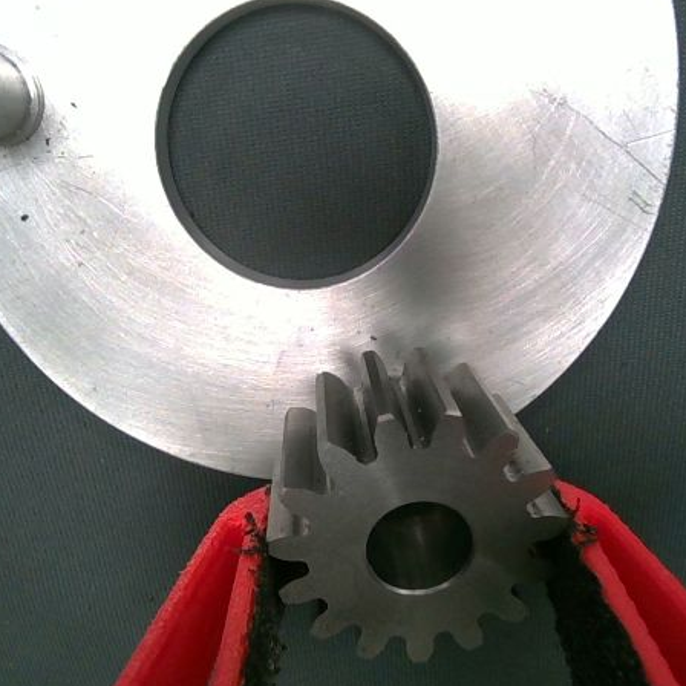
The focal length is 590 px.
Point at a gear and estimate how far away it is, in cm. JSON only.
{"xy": [411, 496], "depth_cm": 7.8}
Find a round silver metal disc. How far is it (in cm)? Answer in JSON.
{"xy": [552, 78], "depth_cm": 10.2}
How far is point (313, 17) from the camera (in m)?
0.104
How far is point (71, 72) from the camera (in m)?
0.101
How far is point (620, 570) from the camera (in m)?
0.076
